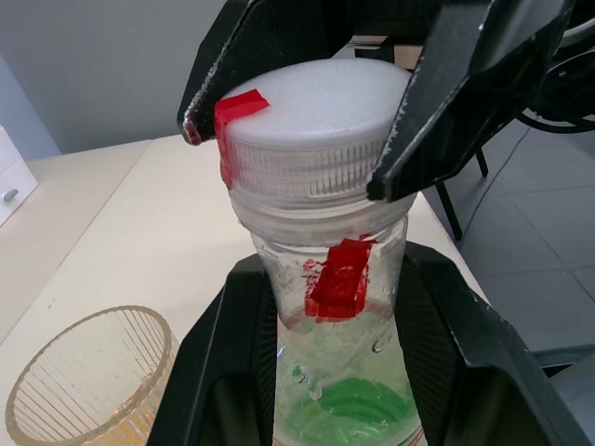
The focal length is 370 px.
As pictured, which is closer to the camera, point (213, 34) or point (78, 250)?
point (213, 34)

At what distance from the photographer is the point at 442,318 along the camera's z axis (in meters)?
0.061

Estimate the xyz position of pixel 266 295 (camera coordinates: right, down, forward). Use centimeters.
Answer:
(-0.6, 1.4, 7.2)

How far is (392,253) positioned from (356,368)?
0.042 meters

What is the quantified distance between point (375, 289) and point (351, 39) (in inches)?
2.85

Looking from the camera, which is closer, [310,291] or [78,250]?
[310,291]

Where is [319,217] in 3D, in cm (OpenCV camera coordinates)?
(0.3, -0.1, 5.9)

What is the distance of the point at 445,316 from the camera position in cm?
6.1

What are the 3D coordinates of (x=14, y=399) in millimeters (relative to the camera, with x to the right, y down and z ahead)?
(-122, 76, 156)

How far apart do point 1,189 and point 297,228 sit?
1.903 ft

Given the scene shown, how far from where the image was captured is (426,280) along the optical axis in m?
0.069

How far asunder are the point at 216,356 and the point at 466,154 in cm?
5.5

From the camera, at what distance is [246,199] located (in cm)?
6.2

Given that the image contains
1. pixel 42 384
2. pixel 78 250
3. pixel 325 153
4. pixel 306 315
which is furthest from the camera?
pixel 78 250

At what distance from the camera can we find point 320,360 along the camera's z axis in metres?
0.094

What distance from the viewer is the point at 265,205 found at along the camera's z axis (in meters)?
0.060

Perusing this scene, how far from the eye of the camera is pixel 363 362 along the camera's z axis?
3.70 inches

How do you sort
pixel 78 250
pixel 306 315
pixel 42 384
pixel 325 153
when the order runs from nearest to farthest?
pixel 325 153 < pixel 306 315 < pixel 42 384 < pixel 78 250

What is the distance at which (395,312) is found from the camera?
0.083 m

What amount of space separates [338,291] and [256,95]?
0.038 metres

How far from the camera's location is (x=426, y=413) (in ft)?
0.223

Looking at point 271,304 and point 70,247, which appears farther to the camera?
point 70,247

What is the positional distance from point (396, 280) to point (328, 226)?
0.96 inches
